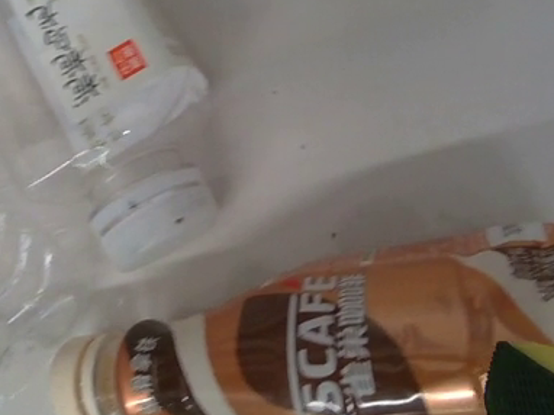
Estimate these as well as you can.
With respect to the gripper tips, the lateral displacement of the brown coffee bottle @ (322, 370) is 28 mm right.
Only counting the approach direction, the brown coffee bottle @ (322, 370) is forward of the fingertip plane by 34 mm.
